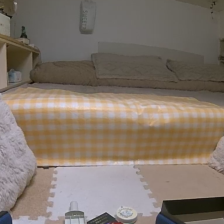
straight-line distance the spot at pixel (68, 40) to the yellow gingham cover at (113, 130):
153 cm.
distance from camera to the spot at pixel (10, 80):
142 cm.
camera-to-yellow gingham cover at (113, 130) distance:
71 cm.
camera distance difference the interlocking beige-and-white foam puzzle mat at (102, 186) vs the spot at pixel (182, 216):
16 cm.
